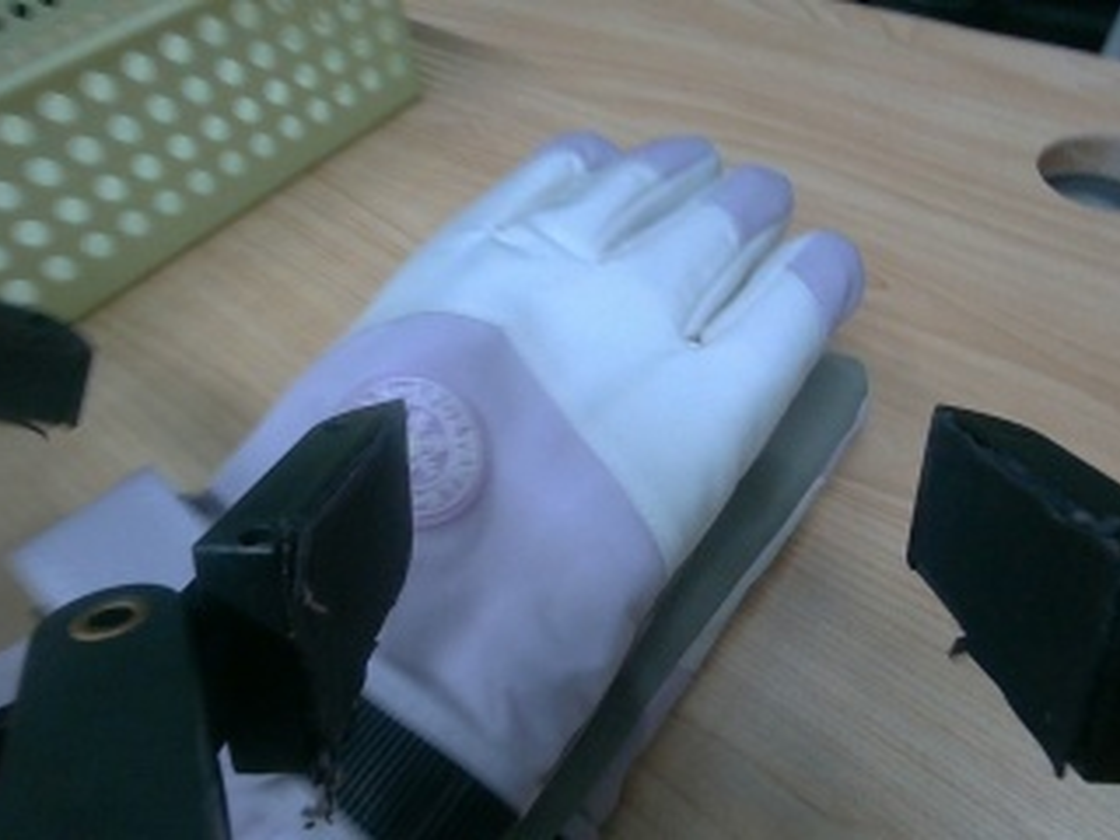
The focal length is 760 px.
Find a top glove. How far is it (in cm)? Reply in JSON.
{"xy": [596, 334], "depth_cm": 15.7}
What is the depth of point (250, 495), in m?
0.075
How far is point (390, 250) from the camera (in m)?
0.292
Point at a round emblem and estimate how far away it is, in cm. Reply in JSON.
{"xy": [446, 442], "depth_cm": 14.0}
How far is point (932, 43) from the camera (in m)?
0.353
